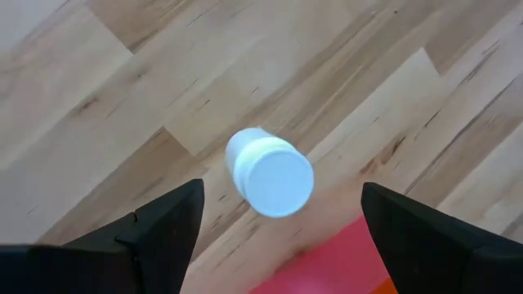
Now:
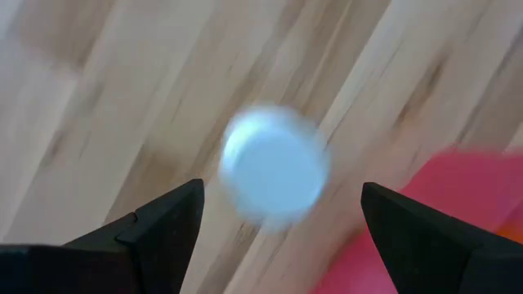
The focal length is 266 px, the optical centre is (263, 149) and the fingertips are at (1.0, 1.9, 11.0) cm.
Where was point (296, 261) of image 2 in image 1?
[251, 260]
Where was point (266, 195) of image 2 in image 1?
[268, 196]
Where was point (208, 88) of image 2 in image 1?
[230, 101]
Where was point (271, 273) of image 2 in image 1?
[229, 264]
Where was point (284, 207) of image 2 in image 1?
[271, 210]
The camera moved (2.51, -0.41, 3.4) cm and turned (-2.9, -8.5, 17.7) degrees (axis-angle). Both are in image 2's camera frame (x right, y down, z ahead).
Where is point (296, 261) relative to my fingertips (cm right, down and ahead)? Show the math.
Same point in image 1: (251, 260)
Lens distortion: small
Corrected for the turn = (251, 260) rotated by (2.9, 8.5, -17.7) degrees = (322, 238)
Shift in x = 322 − 296 = 26 px
Pixels from centre = 322 − 263 = 59 px
Depth = (focal length × move right − pixels from centre × move ahead) ÷ shift = (266 × 2.51 − 59 × 3.4) ÷ 26 = (667.66 − 200.6) ÷ 26 = 467.06 ÷ 26 = 18.0 cm
Right of the camera = (x − centre x) × depth ÷ focal length = (296 − 263) × 18.0 ÷ 266 = 2.2 cm
Down from the camera = (y − centre y) × depth ÷ focal length = (261 − 149) × 18.0 ÷ 266 = 7.6 cm
Offset = (right, down, depth) − fingertips = (2.2, 7.6, 18.0) − (1.0, 1.9, 11.0) = (1.2, 5.7, 7.0) cm
Between the fingers? no
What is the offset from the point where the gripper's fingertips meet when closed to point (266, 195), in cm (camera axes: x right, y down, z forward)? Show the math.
Same point in image 1: (268, 196)
Lens distortion: small
Corrected for the turn = (268, 196) rotated by (2.9, 8.5, -17.7) degrees = (319, 173)
Shift in x = 319 − 266 = 53 px
Pixels from centre = 319 − 263 = 56 px
Depth = (focal length × move right − pixels from centre × move ahead) ÷ shift = (266 × 2.51 − 56 × 3.4) ÷ 53 = (667.66 − 190.4) ÷ 53 = 477.26 ÷ 53 = 9.0 cm
Right of the camera = (x − centre x) × depth ÷ focal length = (266 − 263) × 9.0 ÷ 266 = 0.1 cm
Down from the camera = (y − centre y) × depth ÷ focal length = (195 − 149) × 9.0 ÷ 266 = 1.6 cm
Offset = (right, down, depth) − fingertips = (0.1, 1.6, 9.0) − (1.0, 1.9, 11.0) = (-0.9, -0.3, -2.0) cm
Between the fingers? yes
